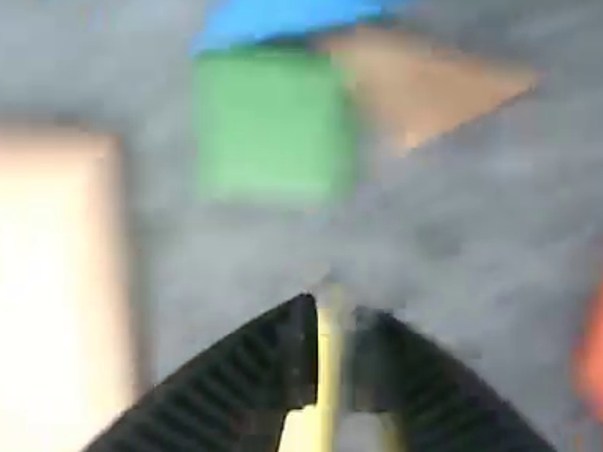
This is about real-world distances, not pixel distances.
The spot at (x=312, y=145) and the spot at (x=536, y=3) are 63 mm apart.
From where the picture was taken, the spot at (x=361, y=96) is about 173 mm away.
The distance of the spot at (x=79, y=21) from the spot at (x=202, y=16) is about 31 mm.
